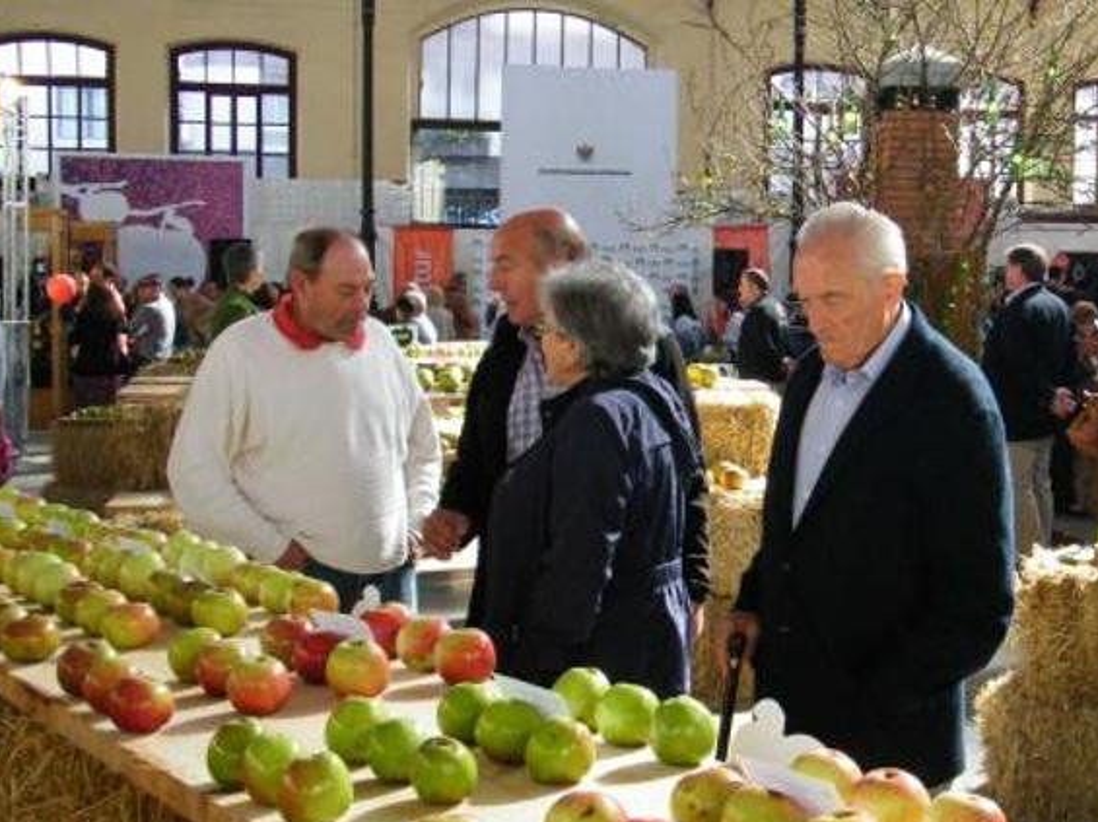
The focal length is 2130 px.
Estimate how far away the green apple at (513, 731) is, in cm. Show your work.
Edges: (522, 700), (494, 762)
True span ≈ 9.8 cm
Span in pixels = √((522 − 494)² + (762 − 700)²) = 68 px
Depth = focal length × true span ÷ span in pixels = 2130 × 9.8 ÷ 68 = 307.0 cm
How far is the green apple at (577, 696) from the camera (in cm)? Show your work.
Edges: (597, 668), (576, 719)
True span ≈ 8.5 cm
Span in pixels = √((597 − 576)² + (719 − 668)²) = 55 px
Depth = focal length × true span ÷ span in pixels = 2130 × 8.5 ÷ 55 = 329.2 cm
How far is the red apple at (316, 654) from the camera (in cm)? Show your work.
Edges: (324, 631), (304, 681)
True span ≈ 9.4 cm
Span in pixels = √((324 − 304)² + (681 − 631)²) = 54 px
Depth = focal length × true span ÷ span in pixels = 2130 × 9.4 ÷ 54 = 370.8 cm
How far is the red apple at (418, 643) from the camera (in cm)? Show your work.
Edges: (431, 616), (410, 669)
True span ≈ 9.9 cm
Span in pixels = √((431 − 410)² + (669 − 616)²) = 57 px
Depth = focal length × true span ÷ span in pixels = 2130 × 9.9 ÷ 57 = 369.9 cm
